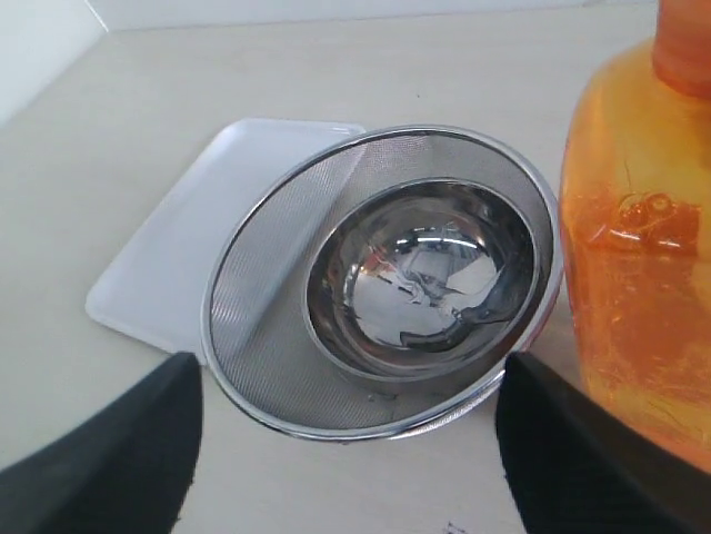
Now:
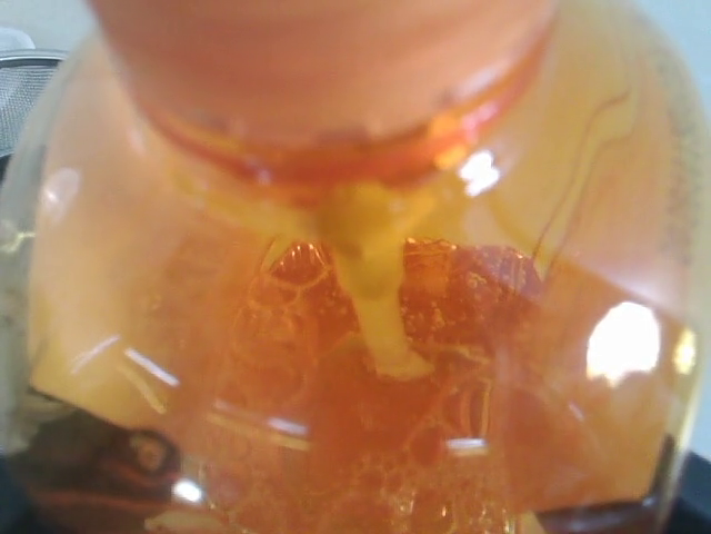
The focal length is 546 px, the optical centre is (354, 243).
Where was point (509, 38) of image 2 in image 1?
out of view
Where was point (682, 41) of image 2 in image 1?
out of view
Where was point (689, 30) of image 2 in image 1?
out of view
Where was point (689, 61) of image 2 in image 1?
out of view
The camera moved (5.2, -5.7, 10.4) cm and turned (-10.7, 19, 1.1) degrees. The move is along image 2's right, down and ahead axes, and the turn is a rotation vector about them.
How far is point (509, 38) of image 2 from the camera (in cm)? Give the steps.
In image 1: out of view, so can't triangulate
Depth by eye ≈ 33.7 cm
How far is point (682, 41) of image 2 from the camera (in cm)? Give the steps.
In image 1: out of view, so can't triangulate
Depth by eye ≈ 31.3 cm
